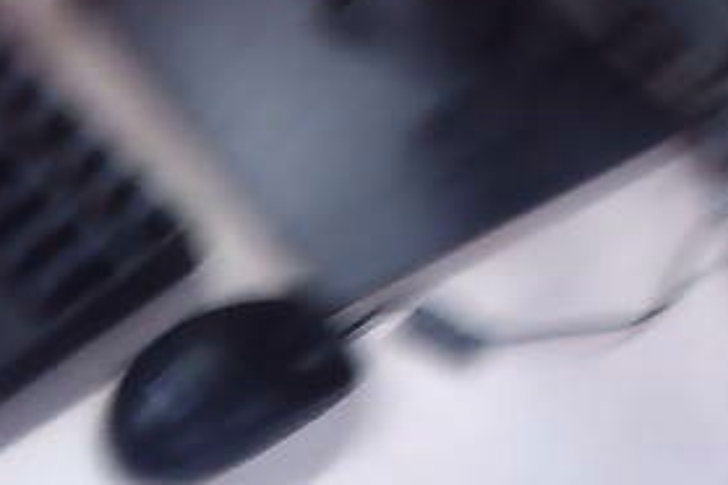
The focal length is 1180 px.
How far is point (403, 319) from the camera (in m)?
0.53
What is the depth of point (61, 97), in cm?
50.2
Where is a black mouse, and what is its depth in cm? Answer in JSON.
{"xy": [238, 376], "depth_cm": 47.0}
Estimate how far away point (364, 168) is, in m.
0.55
